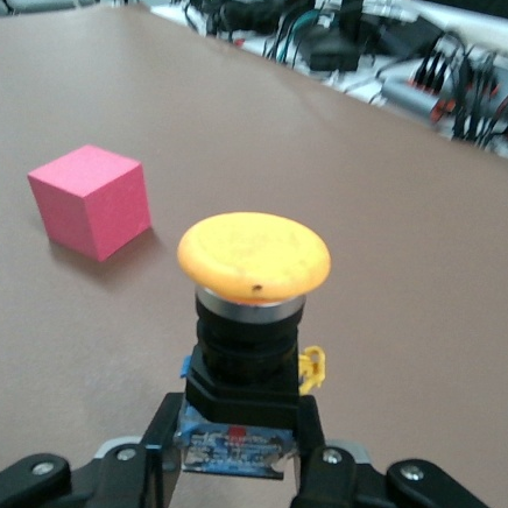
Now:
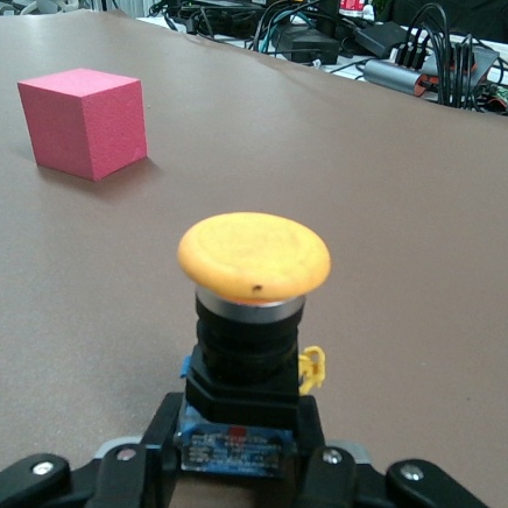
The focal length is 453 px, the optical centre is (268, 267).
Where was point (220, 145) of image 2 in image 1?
[223, 208]
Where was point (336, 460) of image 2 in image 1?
on the gripper
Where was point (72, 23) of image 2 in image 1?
[93, 24]
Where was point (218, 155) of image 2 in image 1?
hidden
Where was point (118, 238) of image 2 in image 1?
[117, 340]
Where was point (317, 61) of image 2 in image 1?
[336, 71]
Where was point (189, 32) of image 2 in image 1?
[208, 31]
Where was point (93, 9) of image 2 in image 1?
[114, 2]
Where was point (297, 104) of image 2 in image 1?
[306, 144]
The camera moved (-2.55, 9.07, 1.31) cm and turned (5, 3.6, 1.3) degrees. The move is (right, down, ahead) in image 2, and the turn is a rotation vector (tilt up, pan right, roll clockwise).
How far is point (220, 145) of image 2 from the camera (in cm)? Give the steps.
In image 1: (223, 208)
Lens distortion: small
With the camera's turn undone = (223, 208) rotated by (-5, -3.6, -1.3) degrees = (194, 249)
Disparity in y = 249 − 145 = 104 px
Pixels from centre = 249 − 267 = -18 px
Depth = (focal length × move down − pixels from centre × move ahead) ÷ disparity = (453 × 9.07 − (-18) × 1.31) ÷ 104 = (4108.71 − (-23.58)) ÷ 104 = 4132.29 ÷ 104 = 39.7 cm
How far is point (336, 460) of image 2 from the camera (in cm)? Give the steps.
In image 1: it moves with the camera, so can't triangulate
Estimated depth ≈ 11.6 cm
